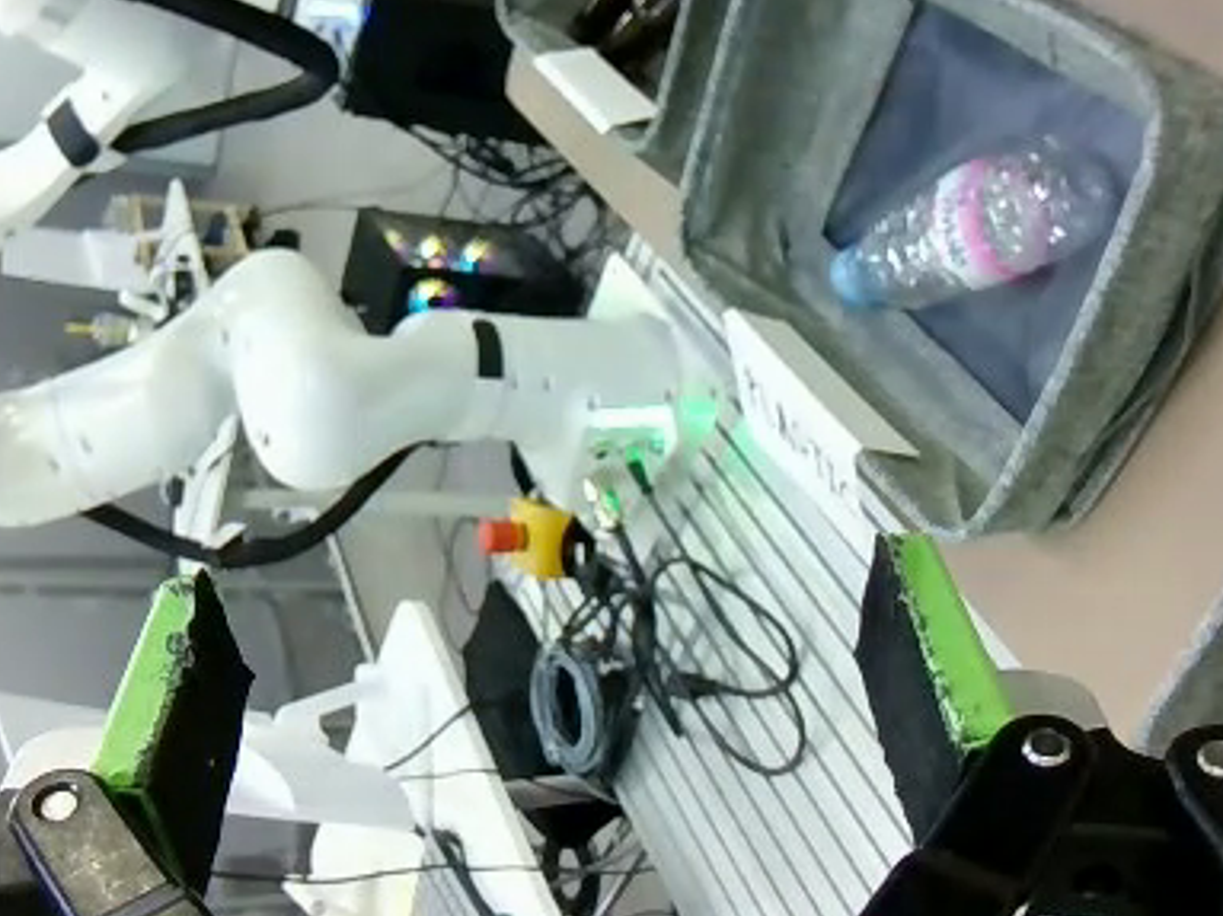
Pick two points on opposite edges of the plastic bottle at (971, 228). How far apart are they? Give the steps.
Real size ≈ 6.0 cm
Edge pixels: (946, 174), (997, 285)
Apparent size = sqrt((997 - 946)^2 + (285 - 174)^2) = 122 px
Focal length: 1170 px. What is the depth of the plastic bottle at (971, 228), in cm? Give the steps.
Depth = focal length * real size / apparent size = 1170 * 6.0 / 122 = 57.5 cm
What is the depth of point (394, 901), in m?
1.24
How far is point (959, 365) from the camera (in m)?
0.58
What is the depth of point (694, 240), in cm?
67.0
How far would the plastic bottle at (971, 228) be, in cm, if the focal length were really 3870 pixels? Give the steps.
Depth = focal length * real size / apparent size = 3870 * 6.0 / 122 = 190.3 cm
